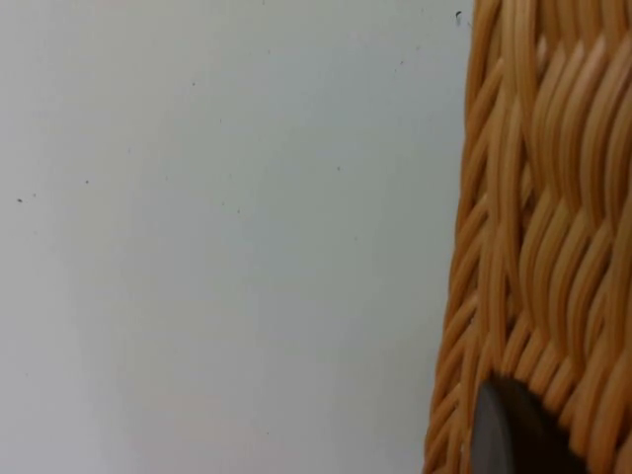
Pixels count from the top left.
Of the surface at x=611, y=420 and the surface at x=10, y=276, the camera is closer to the surface at x=611, y=420.
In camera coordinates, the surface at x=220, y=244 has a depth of 230 millimeters.
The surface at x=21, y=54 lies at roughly 192 millimeters from the camera.
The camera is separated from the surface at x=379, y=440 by 283 millimeters.
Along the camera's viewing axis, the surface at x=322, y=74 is 223 millimeters out.
